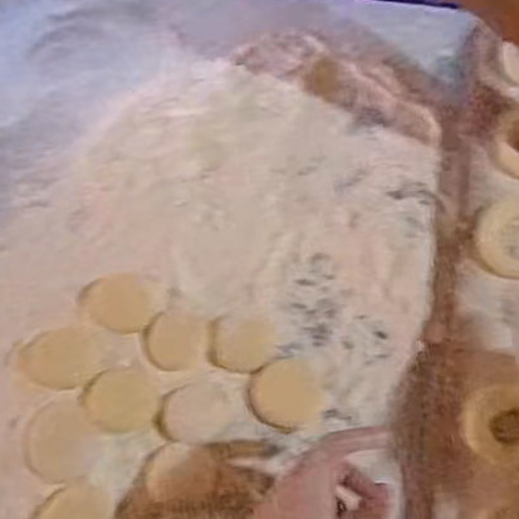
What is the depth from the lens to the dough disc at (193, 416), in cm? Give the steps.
Opposite edges: (159, 412), (229, 412)
Real span parallel to the image plane ≈ 5.2 cm
Apparent span = 229 − 159 = 70 px
Focal length ≈ 750 px
Depth = focal length × real span ÷ apparent span = 750 × 5.2 ÷ 70 = 55.7 cm
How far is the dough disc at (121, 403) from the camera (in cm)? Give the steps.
Opposite edges: (81, 399), (160, 399)
Real span parallel to the image plane ≈ 6.0 cm
Apparent span = 160 − 81 = 79 px
Depth = focal length × real span ÷ apparent span = 750 × 6.0 ÷ 79 = 57.0 cm
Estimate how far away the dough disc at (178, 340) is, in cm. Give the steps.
Opposite edges: (142, 341), (206, 341)
Real span parallel to the image plane ≈ 5.0 cm
Apparent span = 206 − 142 = 64 px
Depth = focal length × real span ÷ apparent span = 750 × 5.0 ÷ 64 = 58.6 cm
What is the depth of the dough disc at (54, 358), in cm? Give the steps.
Opposite edges: (17, 358), (101, 358)
Real span parallel to the image plane ≈ 6.5 cm
Apparent span = 101 − 17 = 84 px
Depth = focal length × real span ÷ apparent span = 750 × 6.5 ÷ 84 = 58.0 cm
